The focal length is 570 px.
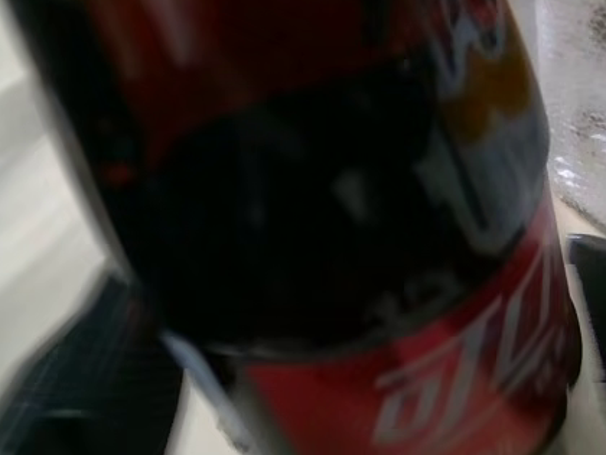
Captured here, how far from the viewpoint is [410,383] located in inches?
2.39

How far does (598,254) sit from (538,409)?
27mm

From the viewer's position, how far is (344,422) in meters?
0.063

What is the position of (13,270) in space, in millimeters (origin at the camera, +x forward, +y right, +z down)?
(233, -119, 18)

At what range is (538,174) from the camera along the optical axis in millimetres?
64

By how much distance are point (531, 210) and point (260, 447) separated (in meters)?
0.043

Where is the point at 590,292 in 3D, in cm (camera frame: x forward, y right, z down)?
(8.4, 4.3, 1.0)

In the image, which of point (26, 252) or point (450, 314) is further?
point (26, 252)

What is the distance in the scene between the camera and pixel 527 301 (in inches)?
2.50

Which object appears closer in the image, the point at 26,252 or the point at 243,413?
the point at 243,413

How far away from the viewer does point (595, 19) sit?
124 millimetres

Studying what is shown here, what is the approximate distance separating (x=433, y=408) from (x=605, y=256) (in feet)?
0.128

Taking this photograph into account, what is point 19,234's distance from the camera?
0.249 meters

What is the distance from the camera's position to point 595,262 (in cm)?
8.4

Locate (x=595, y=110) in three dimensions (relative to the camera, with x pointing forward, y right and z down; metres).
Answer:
(0.142, 0.074, -0.030)

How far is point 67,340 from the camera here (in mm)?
65

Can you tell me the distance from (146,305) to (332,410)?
0.025 metres

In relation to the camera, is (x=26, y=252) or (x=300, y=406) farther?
(x=26, y=252)

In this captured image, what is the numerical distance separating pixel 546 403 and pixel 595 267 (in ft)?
0.080

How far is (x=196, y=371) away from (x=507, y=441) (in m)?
0.039

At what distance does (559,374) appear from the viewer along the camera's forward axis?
72 mm
